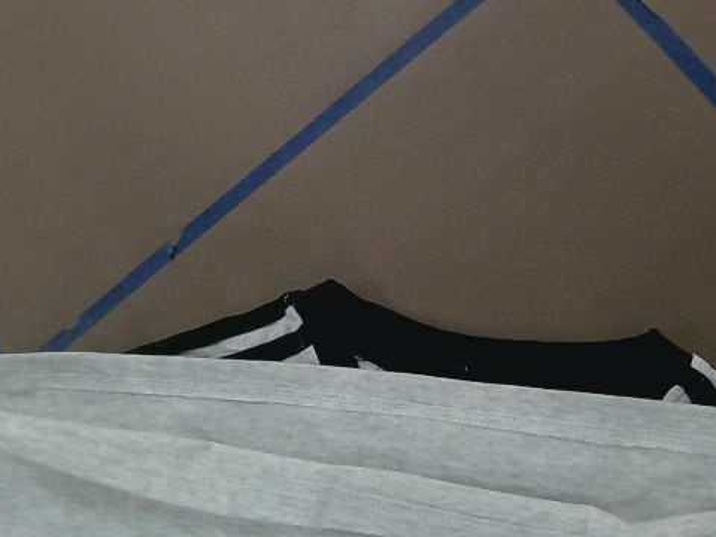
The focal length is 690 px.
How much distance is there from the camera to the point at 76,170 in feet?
1.330

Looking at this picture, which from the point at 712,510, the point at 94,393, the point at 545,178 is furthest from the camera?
the point at 94,393

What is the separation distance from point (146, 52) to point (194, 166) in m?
0.076

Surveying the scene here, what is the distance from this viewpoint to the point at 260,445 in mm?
353

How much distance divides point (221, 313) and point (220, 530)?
112 mm

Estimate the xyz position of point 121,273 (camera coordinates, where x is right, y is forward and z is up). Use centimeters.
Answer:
(-13.2, 39.0, -0.3)

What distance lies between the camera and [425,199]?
35.2cm

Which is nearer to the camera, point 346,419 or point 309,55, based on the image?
point 346,419

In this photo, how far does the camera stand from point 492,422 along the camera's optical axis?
0.324 meters

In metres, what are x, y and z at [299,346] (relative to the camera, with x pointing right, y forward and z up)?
(-0.030, 0.356, -0.041)

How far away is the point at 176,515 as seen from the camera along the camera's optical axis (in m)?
0.360

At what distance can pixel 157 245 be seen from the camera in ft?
1.267

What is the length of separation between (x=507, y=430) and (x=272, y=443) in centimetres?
11.9

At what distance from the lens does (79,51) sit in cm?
41.5

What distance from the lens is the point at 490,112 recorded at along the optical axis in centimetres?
35.0

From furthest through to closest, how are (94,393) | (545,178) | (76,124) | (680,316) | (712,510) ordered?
(76,124)
(94,393)
(545,178)
(680,316)
(712,510)

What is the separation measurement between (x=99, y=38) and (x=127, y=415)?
0.221 meters

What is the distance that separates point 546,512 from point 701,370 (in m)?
0.095

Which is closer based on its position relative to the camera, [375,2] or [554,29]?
[554,29]

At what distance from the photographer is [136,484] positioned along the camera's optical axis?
1.180 feet

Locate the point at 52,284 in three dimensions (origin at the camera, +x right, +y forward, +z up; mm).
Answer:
(-175, 399, -9)

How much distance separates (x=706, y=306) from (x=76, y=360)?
12.48 inches

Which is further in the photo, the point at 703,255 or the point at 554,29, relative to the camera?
the point at 554,29
